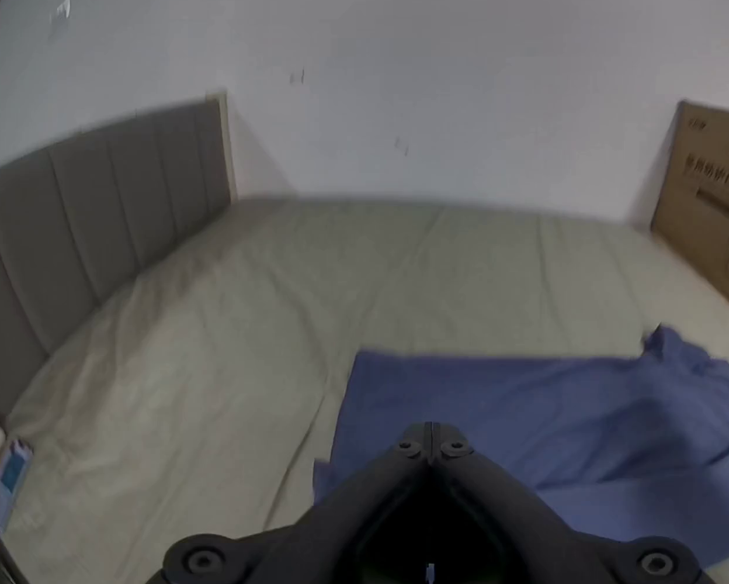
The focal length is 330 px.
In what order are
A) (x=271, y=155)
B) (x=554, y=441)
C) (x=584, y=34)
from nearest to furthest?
1. (x=554, y=441)
2. (x=584, y=34)
3. (x=271, y=155)

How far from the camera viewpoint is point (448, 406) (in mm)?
365

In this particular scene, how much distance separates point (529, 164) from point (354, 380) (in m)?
0.860

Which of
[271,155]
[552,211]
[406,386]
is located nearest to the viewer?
[406,386]

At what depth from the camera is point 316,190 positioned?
3.487 ft

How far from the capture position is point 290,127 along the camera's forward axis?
3.152ft

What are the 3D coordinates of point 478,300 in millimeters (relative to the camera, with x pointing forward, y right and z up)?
(543, 193, -15)

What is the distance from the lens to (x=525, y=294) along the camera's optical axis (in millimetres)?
549

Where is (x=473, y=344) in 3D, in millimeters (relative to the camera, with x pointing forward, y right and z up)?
(453, 154, -77)

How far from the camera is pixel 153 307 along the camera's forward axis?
1.849 feet

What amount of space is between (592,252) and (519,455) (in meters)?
0.628

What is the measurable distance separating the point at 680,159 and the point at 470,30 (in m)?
0.795

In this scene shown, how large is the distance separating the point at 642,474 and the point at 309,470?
36.3 cm

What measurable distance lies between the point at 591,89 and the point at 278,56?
3.141 ft

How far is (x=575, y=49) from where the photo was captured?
0.648 meters

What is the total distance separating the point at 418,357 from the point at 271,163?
2.880 feet

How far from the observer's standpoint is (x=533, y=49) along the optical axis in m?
0.685

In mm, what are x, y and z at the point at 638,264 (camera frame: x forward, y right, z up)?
(631, 680, 67)

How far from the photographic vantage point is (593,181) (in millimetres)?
854

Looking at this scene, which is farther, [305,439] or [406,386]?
[406,386]

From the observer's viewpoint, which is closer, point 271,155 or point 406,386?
point 406,386

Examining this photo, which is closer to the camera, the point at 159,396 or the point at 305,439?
the point at 305,439

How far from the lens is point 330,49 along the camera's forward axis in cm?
80.6
